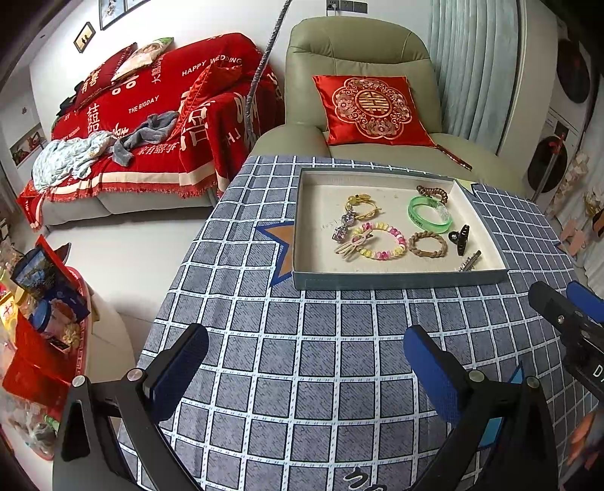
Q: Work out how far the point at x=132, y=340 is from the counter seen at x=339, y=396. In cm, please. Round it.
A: 95
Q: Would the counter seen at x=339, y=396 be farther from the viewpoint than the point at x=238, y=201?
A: no
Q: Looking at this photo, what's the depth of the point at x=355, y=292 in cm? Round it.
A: 26
